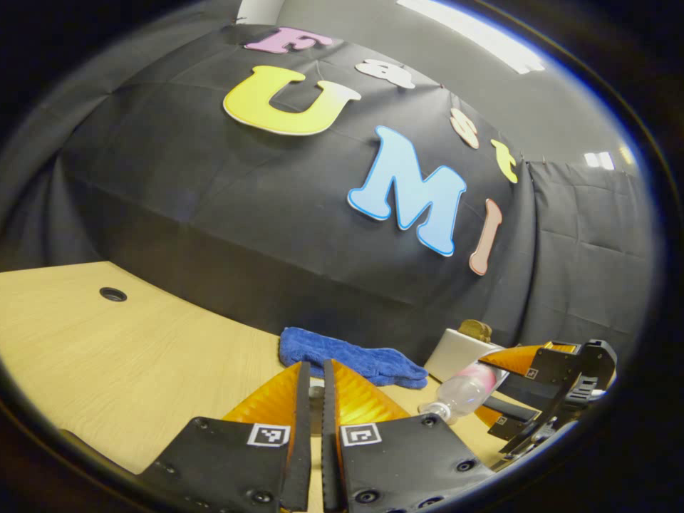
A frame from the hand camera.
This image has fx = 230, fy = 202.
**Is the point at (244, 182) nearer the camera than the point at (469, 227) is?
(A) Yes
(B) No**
(A)

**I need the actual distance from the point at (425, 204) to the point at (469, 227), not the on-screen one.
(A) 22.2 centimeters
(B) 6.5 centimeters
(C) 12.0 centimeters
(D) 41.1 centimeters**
(A)

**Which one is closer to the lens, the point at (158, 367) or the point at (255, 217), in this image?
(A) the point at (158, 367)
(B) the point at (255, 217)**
(A)

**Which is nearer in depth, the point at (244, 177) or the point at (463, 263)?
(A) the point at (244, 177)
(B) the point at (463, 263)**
(A)

